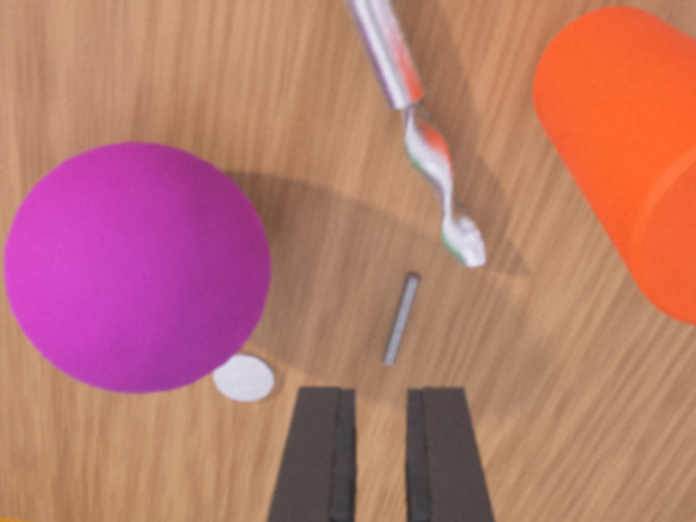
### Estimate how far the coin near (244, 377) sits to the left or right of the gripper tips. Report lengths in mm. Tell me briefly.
Estimate: 42 mm to the left.

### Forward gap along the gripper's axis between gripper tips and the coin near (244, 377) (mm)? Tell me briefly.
90 mm or so.

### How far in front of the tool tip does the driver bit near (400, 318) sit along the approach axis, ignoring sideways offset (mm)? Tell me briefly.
88 mm.

